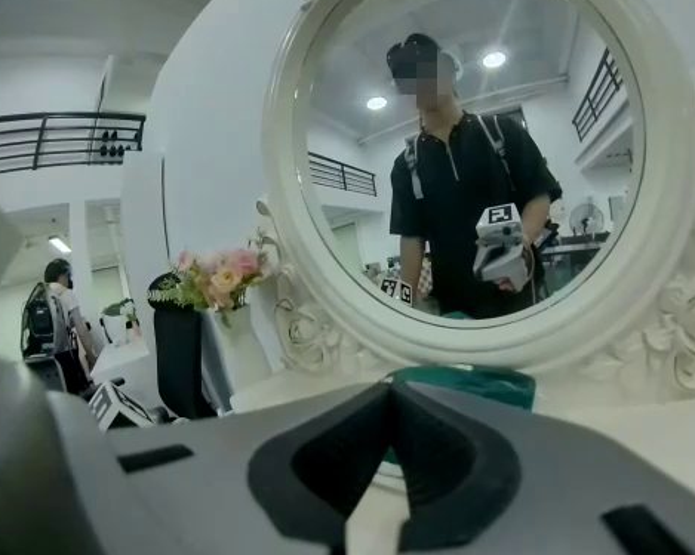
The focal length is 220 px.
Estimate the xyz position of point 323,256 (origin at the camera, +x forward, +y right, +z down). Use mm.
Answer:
(322, -34, -30)

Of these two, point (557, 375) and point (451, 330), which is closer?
point (557, 375)

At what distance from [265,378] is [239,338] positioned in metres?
0.10

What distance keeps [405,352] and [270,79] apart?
1.626ft

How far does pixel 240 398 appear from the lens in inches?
14.27

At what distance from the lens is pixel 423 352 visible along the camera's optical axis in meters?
0.23

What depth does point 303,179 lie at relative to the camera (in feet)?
1.16

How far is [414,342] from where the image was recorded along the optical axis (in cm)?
23.5

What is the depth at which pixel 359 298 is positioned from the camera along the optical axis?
29.1 centimetres

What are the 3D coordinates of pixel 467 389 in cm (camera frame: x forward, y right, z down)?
(16.4, 10.1, 10.0)

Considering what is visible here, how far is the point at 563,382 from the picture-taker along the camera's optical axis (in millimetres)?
144

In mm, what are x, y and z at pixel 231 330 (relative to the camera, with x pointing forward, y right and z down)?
(413, -223, 101)

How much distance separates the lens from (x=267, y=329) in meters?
0.48

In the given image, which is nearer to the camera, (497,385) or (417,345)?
(497,385)

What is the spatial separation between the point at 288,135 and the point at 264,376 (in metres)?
0.45

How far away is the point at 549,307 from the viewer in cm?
16.7

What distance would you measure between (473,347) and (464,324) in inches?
1.72

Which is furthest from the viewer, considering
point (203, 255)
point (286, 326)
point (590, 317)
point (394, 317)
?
point (286, 326)

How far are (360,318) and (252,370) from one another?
0.28 meters

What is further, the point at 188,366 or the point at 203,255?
the point at 188,366

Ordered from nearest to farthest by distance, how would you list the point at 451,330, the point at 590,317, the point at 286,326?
the point at 590,317
the point at 451,330
the point at 286,326

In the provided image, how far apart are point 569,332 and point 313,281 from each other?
30.4cm

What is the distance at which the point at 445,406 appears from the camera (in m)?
0.07
